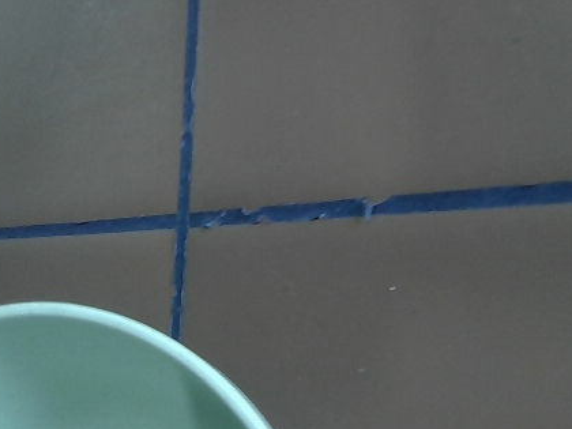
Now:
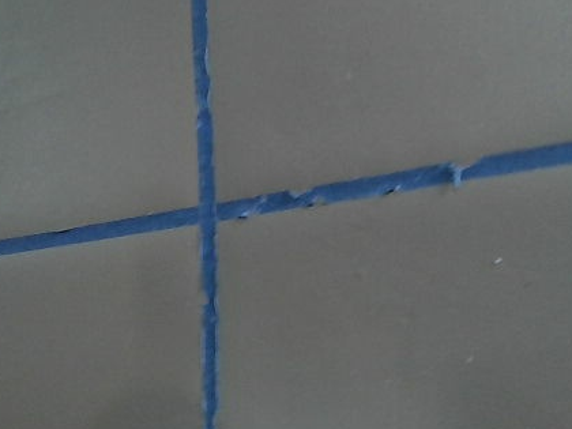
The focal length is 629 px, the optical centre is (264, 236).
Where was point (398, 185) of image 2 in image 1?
[323, 214]
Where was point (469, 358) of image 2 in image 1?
[358, 368]
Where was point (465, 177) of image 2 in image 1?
[374, 212]
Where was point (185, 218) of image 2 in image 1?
[166, 223]
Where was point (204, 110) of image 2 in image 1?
[188, 132]
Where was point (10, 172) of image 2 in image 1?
[48, 170]
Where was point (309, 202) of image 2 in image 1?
[256, 220]
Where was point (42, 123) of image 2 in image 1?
[73, 131]
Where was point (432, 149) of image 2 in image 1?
[353, 184]
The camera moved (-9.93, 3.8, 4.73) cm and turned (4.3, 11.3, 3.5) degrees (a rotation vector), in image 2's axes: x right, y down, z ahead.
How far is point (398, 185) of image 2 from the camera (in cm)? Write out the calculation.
In image 1: (323, 214)
Lens distortion: small
Corrected for the turn = (323, 214) rotated by (-4.3, -11.3, -3.5) degrees = (199, 262)
Shift in x = 199 - 398 = -199 px
Pixels from centre = 199 - 264 = -65 px
Depth = (focal length × move right - pixels from centre × move ahead) / shift = (629 × (-9.93) - (-65) × 4.73) / (-199) = (-6245.97 - (-307.45)) / (-199) = -5938.52 / (-199) = 29.8 cm
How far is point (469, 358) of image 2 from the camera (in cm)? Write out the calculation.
In image 1: (358, 368)
Lens distortion: small
Corrected for the turn = (358, 368) rotated by (-4.3, -11.3, -3.5) degrees = (243, 414)
Shift in x = 243 - 469 = -226 px
Pixels from centre = 243 - 264 = -21 px
Depth = (focal length × move right - pixels from centre × move ahead) / shift = (629 × (-9.93) - (-21) × 4.73) / (-226) = (-6245.97 - (-99.33)) / (-226) = -6146.64 / (-226) = 27.2 cm
